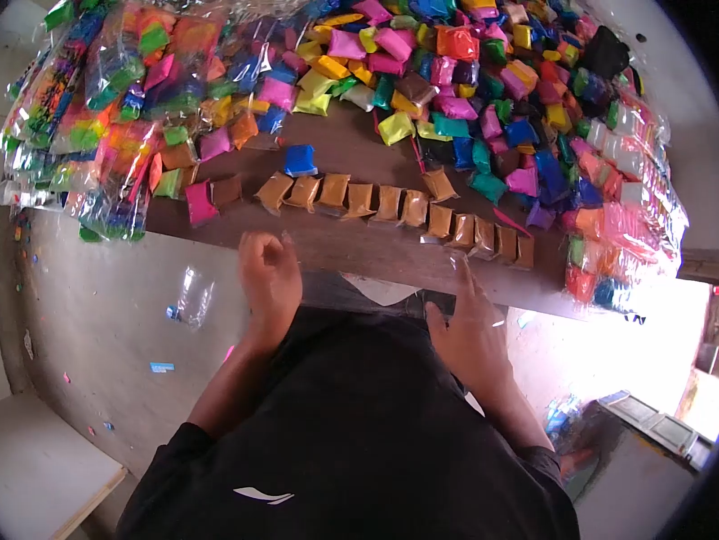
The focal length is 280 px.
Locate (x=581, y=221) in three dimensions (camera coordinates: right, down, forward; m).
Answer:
(0.433, -0.089, 0.397)

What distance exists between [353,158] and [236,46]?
32.0cm

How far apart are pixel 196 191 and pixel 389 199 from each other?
1.059ft

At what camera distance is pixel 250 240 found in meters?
0.327

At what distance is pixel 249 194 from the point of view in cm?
42.6

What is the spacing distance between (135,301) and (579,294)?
1638 mm

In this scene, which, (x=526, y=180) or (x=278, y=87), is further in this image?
(x=526, y=180)

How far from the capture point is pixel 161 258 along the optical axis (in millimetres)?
1019

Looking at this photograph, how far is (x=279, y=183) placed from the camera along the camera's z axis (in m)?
0.398

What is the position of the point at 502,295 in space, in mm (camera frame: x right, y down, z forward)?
(272, 47, 471)

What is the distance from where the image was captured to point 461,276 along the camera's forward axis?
0.345 meters

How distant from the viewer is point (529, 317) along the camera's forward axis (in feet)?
3.930

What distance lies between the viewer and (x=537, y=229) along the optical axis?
449 mm

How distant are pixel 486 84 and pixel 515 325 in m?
1.126

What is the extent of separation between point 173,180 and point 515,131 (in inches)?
24.13

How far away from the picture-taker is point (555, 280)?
0.464 m

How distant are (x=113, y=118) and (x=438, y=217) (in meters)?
0.580

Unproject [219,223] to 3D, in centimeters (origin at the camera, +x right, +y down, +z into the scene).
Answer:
(-23.2, -7.8, 41.5)

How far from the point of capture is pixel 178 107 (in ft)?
0.960

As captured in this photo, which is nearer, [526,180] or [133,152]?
[133,152]
